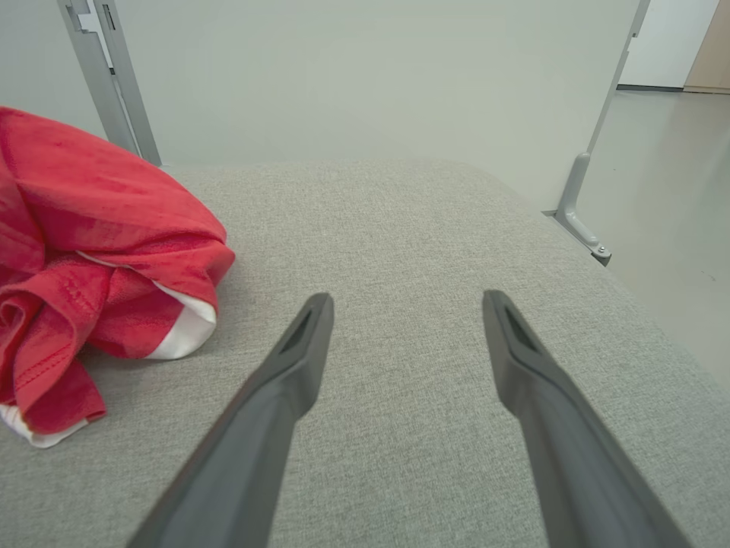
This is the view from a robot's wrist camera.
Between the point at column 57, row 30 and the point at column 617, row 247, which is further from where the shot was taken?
The point at column 617, row 247.
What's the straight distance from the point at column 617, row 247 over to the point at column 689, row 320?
Approximately 305 millimetres.
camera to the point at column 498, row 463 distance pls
Approximately 185 millimetres.
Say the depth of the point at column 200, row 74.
Approximately 663 millimetres.
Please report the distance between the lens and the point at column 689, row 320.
Approximately 805 millimetres.
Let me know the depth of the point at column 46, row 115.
Approximately 642 millimetres.
